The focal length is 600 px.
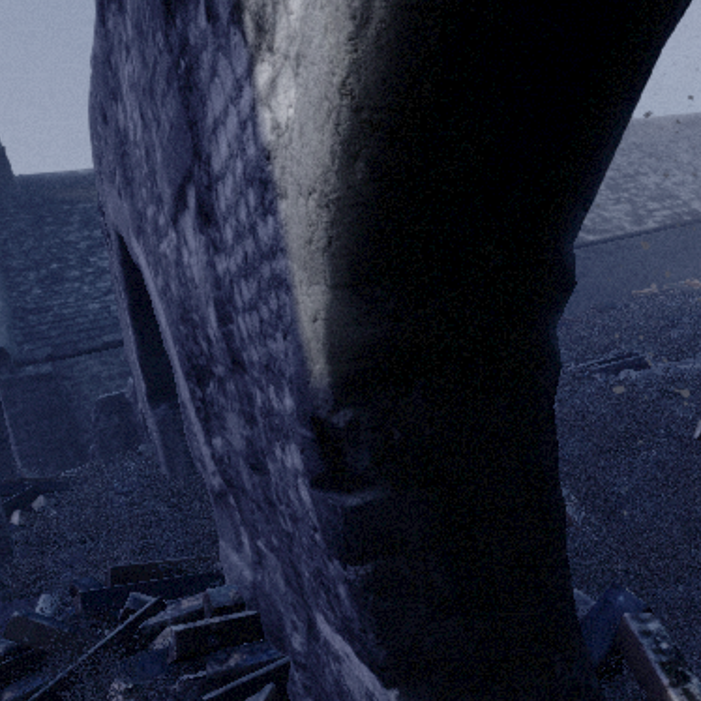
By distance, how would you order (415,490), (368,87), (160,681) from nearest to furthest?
(368,87) < (415,490) < (160,681)

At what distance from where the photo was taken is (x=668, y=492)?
4665mm

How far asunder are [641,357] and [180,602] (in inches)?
396

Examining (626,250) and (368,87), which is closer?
(368,87)

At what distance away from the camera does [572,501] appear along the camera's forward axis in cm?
470

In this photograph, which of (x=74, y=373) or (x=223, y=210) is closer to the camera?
(x=223, y=210)

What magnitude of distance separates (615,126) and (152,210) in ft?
9.05

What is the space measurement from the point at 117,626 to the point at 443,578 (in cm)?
353

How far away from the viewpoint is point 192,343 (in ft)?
12.0

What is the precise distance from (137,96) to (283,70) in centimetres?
213

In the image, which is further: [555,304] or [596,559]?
[596,559]

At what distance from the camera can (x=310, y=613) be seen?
273 cm

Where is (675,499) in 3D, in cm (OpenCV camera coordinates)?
(245, 114, 457)

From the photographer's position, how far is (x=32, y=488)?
973 cm

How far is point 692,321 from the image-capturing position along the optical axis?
15450mm

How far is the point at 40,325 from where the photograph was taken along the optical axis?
15.0m

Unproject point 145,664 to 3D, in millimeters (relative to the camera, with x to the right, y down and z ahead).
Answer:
(-1363, 2083, 3781)

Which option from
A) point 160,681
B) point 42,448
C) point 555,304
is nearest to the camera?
point 555,304

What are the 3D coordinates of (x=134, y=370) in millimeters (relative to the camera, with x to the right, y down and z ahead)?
(-3954, 388, 10740)

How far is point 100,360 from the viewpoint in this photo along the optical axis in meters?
15.0

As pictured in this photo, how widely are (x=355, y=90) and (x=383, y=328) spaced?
622 millimetres

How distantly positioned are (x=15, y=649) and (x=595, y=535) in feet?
14.1

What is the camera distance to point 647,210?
84.8 ft
